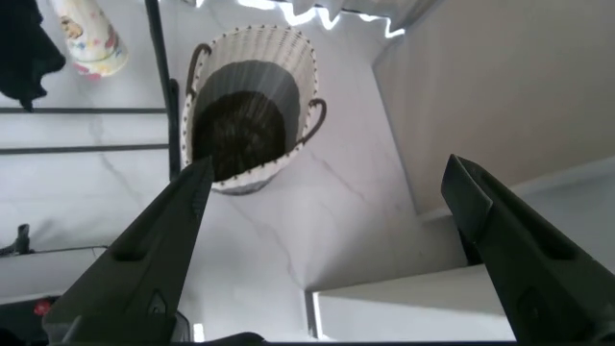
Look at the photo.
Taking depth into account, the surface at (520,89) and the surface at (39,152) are 155.2 cm apart.
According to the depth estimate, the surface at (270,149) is 116.0 cm from the camera.
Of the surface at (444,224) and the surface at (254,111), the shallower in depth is the surface at (254,111).
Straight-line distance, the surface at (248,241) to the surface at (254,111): 48.3 cm.
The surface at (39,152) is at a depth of 99.0 cm.
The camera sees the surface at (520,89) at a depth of 97.5 cm.
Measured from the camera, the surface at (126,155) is 107.4 cm away.
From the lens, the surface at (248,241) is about 111.0 cm away.
